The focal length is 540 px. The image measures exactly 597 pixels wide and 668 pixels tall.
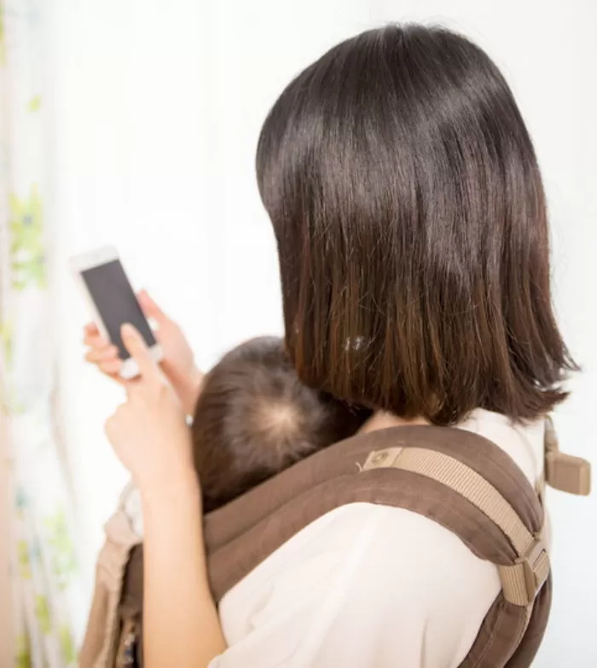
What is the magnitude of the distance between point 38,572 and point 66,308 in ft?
1.53

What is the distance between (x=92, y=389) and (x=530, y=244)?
29.6 inches

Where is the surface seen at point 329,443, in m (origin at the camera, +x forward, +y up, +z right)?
(0.60, -0.12, 0.03)

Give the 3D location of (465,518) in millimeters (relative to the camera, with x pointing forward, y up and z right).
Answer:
(396, -136, 123)

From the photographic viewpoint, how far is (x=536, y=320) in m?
0.49

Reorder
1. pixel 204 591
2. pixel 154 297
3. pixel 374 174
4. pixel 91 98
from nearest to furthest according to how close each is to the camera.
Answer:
pixel 374 174
pixel 204 591
pixel 91 98
pixel 154 297

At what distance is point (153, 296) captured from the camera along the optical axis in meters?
0.98

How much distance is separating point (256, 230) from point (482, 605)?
0.78 metres

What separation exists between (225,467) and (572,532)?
25.6 inches

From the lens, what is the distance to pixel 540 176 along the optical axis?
1.53 ft

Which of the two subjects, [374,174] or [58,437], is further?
[58,437]

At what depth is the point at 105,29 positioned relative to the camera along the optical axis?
817 mm

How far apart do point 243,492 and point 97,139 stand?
23.5 inches

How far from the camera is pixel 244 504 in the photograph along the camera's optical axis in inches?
21.2

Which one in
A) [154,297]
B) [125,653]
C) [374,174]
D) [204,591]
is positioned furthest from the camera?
[154,297]

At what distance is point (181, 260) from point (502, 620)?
0.77 metres

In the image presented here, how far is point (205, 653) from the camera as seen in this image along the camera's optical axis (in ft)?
1.60

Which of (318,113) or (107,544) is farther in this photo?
(107,544)

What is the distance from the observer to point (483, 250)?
0.44 m

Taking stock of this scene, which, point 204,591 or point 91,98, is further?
point 91,98

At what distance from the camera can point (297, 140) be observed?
452 millimetres

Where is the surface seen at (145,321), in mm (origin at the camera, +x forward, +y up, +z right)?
(719, 17, -204)

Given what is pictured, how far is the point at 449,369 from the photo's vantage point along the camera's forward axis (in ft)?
1.50
